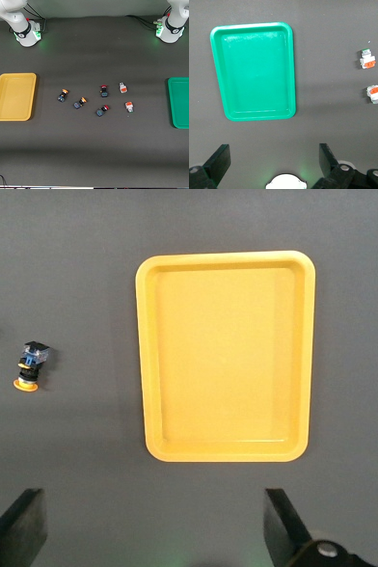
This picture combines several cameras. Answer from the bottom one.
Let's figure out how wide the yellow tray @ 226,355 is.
10 in

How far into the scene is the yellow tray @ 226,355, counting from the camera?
24 in

